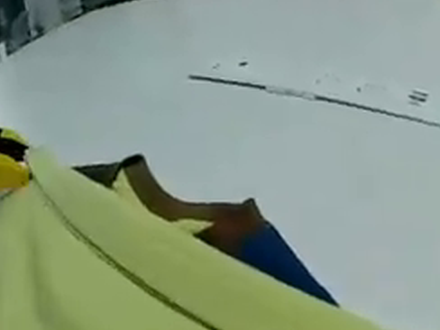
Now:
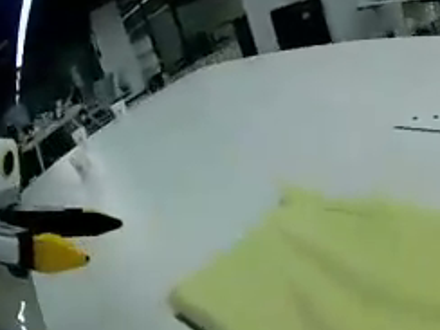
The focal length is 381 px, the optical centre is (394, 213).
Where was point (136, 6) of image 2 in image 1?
out of view
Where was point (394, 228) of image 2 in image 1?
[75, 236]
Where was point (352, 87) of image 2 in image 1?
[191, 30]
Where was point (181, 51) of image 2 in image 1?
out of view
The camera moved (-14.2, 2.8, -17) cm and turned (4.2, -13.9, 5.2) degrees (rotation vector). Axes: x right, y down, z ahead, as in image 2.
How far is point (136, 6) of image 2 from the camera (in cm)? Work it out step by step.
Same point in image 1: out of view, so can't triangulate
Depth by eye ~ 441.7 cm
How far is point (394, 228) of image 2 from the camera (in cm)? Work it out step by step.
Same point in image 1: (75, 236)
Lens distortion: too large to triangulate
Depth by eye ~ 37.6 cm
